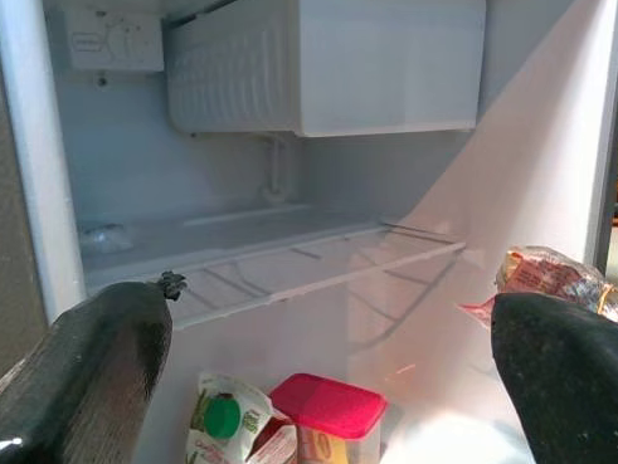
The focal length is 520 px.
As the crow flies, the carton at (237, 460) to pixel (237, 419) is three centimetres.
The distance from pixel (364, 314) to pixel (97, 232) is twenty-seven centimetres.
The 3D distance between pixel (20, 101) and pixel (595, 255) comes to thirty-nine centimetres.
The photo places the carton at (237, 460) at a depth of thirty-four centimetres.
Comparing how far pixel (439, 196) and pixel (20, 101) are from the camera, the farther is pixel (439, 196).
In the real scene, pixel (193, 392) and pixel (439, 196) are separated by twenty-eight centimetres, point to point.
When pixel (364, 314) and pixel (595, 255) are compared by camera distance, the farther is pixel (364, 314).
